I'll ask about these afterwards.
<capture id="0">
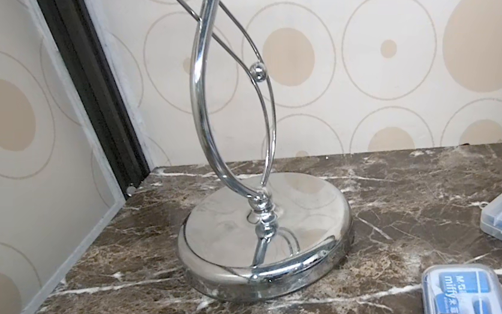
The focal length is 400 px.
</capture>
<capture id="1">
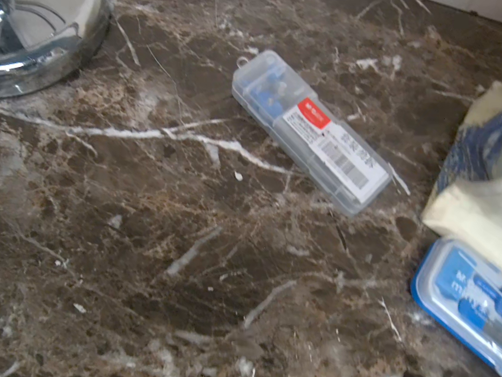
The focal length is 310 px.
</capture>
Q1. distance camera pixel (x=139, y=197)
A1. 19.6 centimeters

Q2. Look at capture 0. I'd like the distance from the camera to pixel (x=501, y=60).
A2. 41.3 centimeters

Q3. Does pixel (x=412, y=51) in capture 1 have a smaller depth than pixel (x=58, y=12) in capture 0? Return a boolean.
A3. True

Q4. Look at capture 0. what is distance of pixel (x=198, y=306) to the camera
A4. 29.8 centimeters

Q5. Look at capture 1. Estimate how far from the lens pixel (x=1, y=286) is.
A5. 16.4 centimeters

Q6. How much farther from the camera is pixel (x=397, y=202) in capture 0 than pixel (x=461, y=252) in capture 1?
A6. 15.1 centimeters

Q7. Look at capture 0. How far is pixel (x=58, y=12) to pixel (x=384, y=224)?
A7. 37.4 centimeters

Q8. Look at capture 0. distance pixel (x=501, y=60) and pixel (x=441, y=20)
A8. 8.0 centimeters

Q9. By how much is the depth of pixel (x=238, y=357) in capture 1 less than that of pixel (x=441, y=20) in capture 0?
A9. 24.8 centimeters

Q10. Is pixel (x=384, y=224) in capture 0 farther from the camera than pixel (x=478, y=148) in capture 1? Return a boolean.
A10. True

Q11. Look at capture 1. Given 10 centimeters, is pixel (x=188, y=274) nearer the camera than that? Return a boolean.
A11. False

